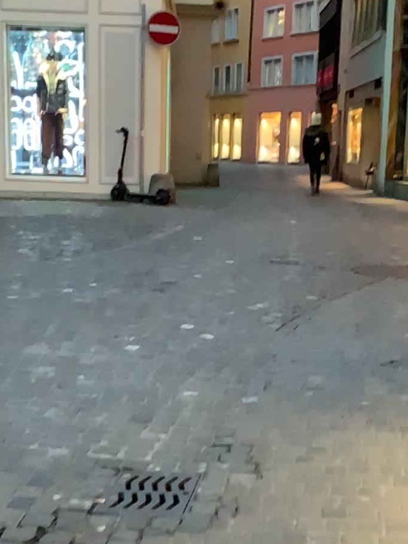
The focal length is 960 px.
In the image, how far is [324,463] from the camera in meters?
3.49

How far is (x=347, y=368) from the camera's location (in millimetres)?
4746

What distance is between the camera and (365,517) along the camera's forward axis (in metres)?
3.00

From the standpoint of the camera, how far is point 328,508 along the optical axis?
308cm

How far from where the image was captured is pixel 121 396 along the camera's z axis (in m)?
4.34

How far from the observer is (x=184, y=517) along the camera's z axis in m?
3.06
